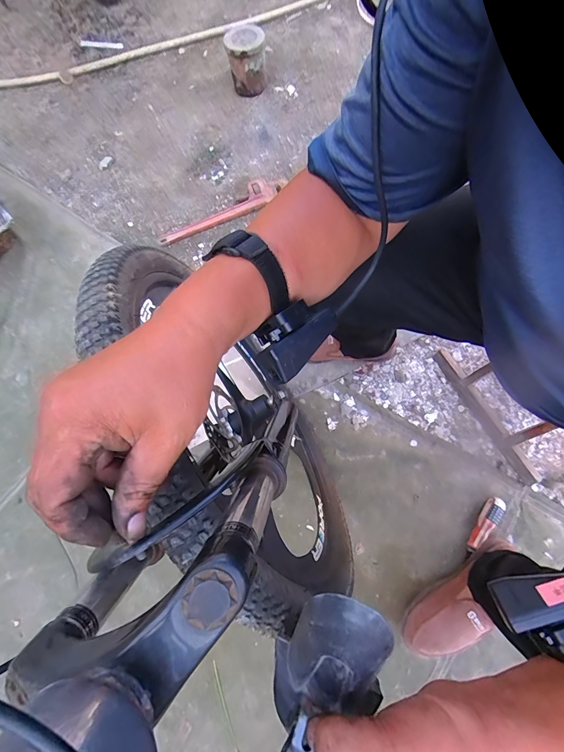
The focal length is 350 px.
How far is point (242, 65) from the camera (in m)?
1.016
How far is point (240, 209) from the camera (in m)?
0.947
